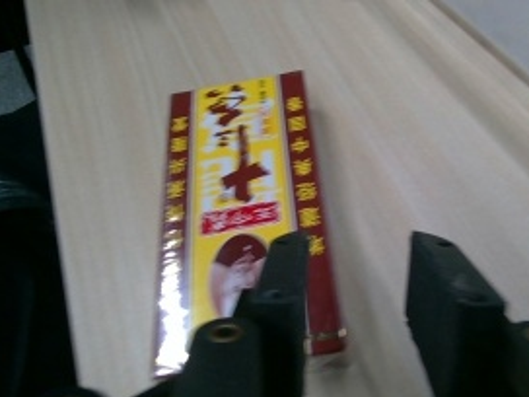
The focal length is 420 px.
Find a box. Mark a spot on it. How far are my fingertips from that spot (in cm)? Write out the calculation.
Where the fingertips would meet: pixel (349, 258), depth ≈ 11.2 cm
Box: pixel (244, 197), depth ≈ 14.9 cm
Ahead = object depth - fingertip depth = 14.9 - 11.2 = 3.7 cm
Right of the fingertips ≈ -3.4 cm
Down from the fingertips ≈ -1.9 cm
Total distance = sqrt(ahead^2 + right^2 + down^2) = sqrt(3.7^2 + (-3.4)^2 + (-1.9)^2) = 5.4 cm
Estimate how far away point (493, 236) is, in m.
0.159
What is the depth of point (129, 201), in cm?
18.5
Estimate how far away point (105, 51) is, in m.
0.239
